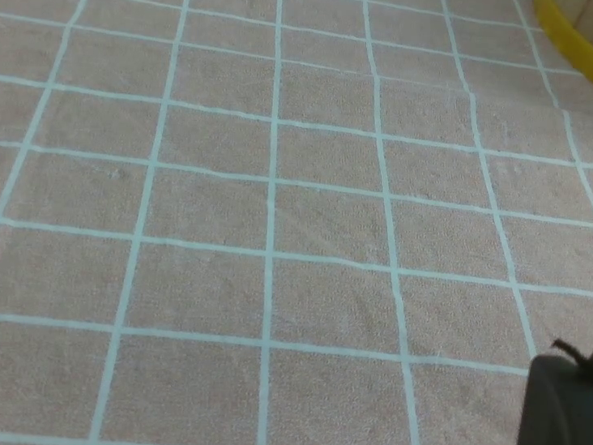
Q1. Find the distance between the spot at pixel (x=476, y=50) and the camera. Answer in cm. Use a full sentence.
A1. The depth of the spot at pixel (x=476, y=50) is 40 centimeters.

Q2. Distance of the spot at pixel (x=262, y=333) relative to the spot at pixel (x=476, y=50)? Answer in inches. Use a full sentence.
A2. Measured point to point, the spot at pixel (x=476, y=50) and the spot at pixel (x=262, y=333) are 9 inches apart.

